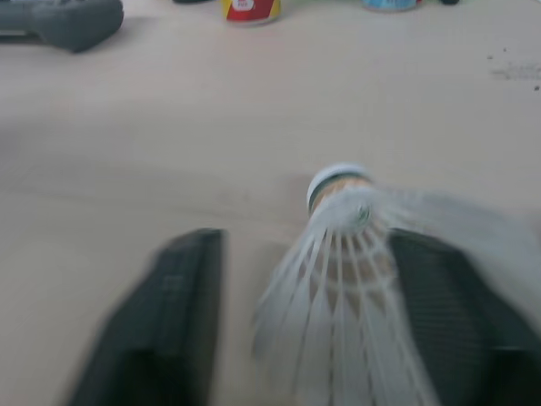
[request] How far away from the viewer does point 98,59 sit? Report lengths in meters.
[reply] 0.333 m.
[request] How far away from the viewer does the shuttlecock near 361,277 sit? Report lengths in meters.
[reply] 0.119 m.
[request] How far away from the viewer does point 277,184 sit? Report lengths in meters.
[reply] 0.161 m.
